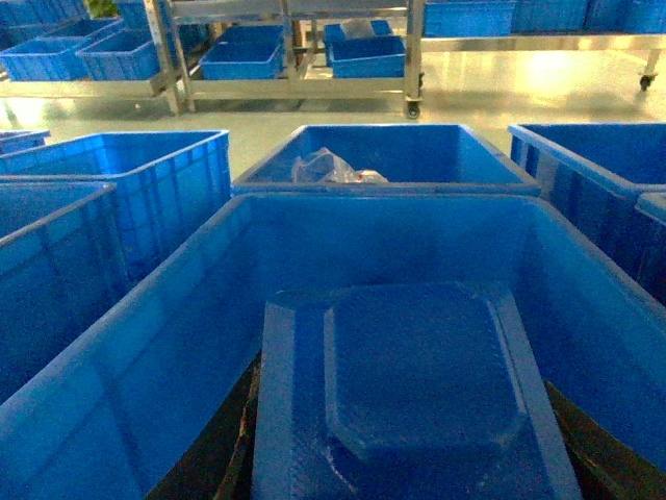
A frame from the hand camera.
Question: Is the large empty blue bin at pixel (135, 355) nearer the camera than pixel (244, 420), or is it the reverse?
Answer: Pixel (244, 420)

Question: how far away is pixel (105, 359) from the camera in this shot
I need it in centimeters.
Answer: 22 centimeters

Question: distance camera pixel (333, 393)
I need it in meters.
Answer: 0.06 meters

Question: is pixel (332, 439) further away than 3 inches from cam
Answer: No

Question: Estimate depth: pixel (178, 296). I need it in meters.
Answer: 0.30 meters

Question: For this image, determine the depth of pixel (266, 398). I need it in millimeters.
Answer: 66 millimeters

